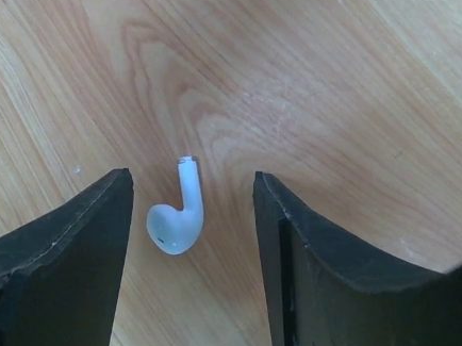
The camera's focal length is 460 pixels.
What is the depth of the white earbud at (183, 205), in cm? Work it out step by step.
Actual size ≈ 2.8 cm
Edge pixels: (159, 247), (199, 180)
Size in pixels = √((199 − 159)² + (247 − 180)²) = 78 px
Depth = focal length × actual size ÷ size in pixels = 460 × 2.8 ÷ 78 = 16.5 cm
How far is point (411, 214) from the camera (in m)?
0.142
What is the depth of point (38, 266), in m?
0.073
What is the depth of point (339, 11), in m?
0.147
